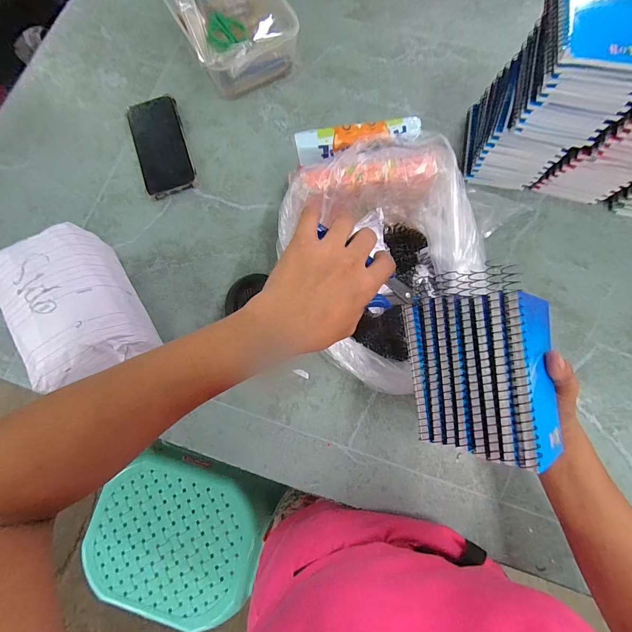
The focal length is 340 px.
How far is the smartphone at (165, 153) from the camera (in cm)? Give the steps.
Edges: (148, 100), (173, 193)
True span parallel to the image plane ~ 15.2 cm
Apparent span = sqrt((173 - 148)**2 + (193 - 100)**2) = 96 px
Distance = focal length * true span / apparent span = 340 * 15.2 / 96 = 53.8 cm
